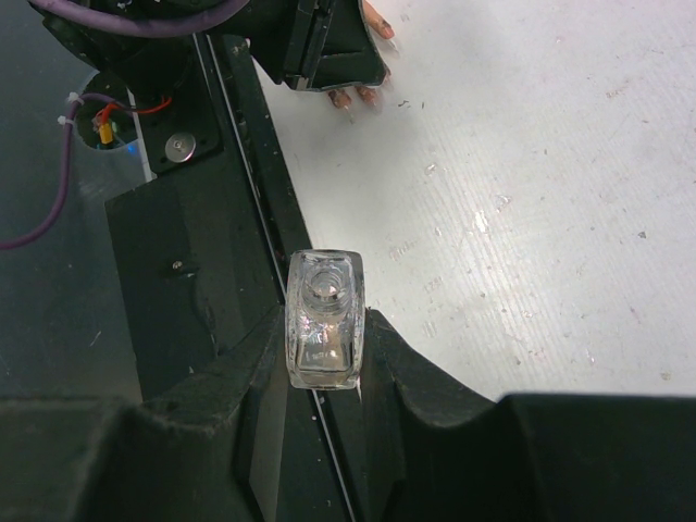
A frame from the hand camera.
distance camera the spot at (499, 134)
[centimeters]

36.4

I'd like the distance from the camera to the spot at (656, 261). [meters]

0.322

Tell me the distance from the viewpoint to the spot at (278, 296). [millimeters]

373

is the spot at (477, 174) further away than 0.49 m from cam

no

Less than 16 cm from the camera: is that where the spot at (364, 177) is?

no

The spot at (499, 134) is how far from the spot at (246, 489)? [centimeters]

34.8

